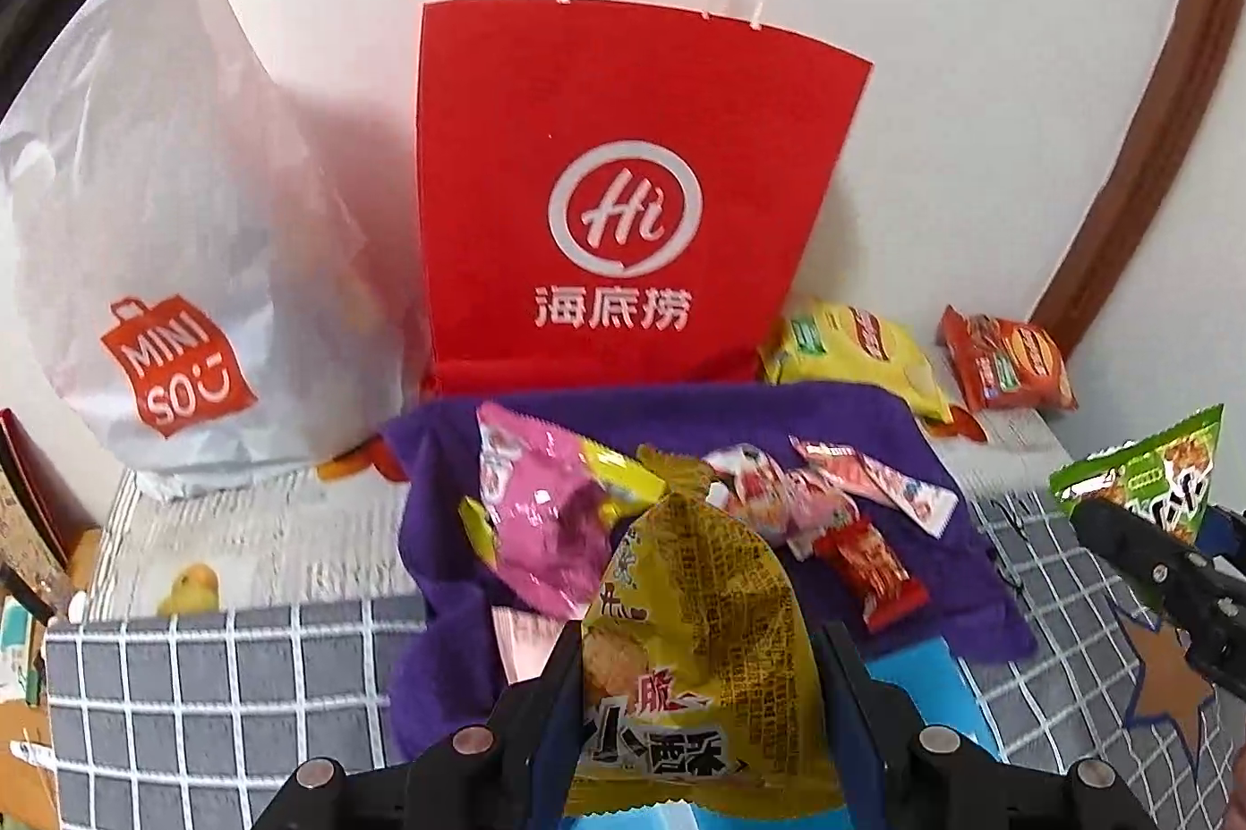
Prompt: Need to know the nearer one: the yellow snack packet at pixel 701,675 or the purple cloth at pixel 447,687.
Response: yellow snack packet

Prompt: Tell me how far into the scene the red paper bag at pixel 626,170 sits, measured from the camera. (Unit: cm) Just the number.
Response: 24.9

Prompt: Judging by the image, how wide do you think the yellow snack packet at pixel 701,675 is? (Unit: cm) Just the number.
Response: 4.4

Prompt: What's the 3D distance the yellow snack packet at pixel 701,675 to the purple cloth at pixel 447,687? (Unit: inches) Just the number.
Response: 6.8

